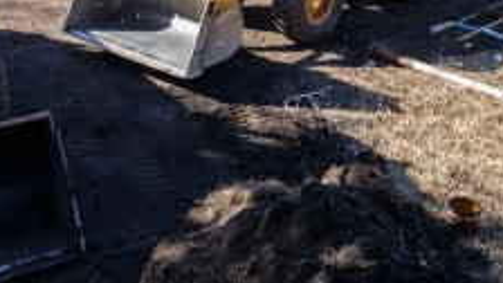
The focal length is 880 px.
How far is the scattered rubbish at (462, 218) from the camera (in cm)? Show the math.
Endpoints: (464, 196), (464, 235)
True span ≈ 30.7 cm
Span in the image = 235 - 196 = 39 px
Depth = focal length × true span / span in the image = 880 × 30.7 / 39 = 692.7 cm
